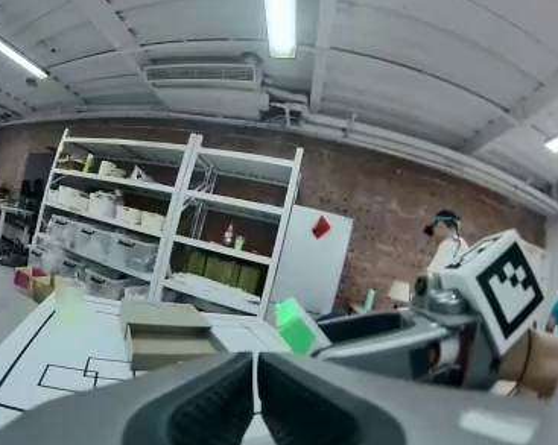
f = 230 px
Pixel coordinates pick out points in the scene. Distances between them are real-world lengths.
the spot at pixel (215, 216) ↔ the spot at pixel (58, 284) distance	2.2 metres
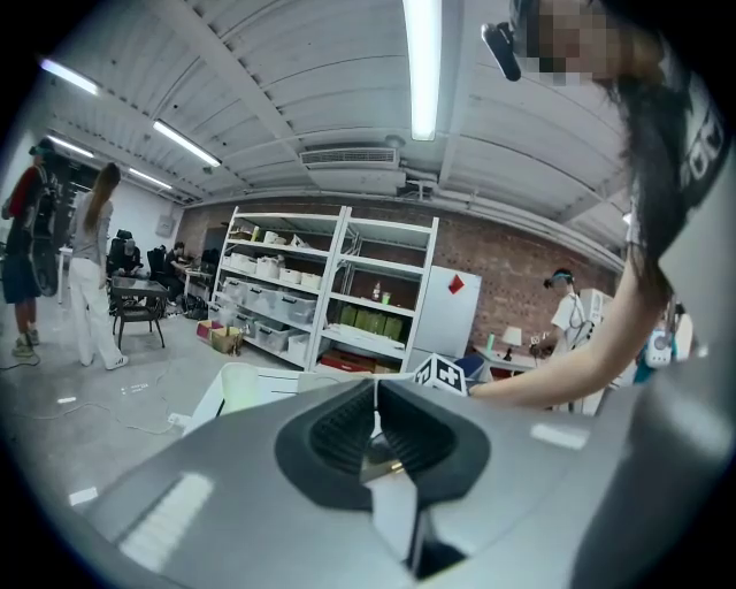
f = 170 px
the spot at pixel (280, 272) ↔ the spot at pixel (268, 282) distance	0.6 metres
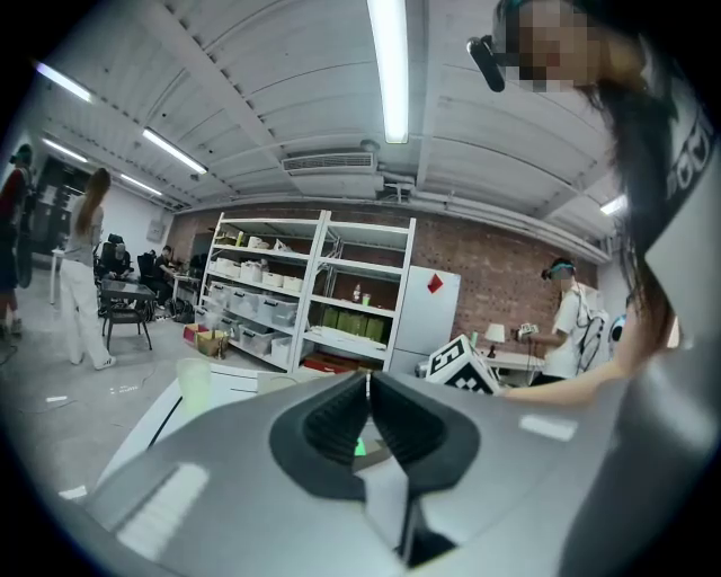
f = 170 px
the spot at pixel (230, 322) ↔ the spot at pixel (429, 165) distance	3.3 metres
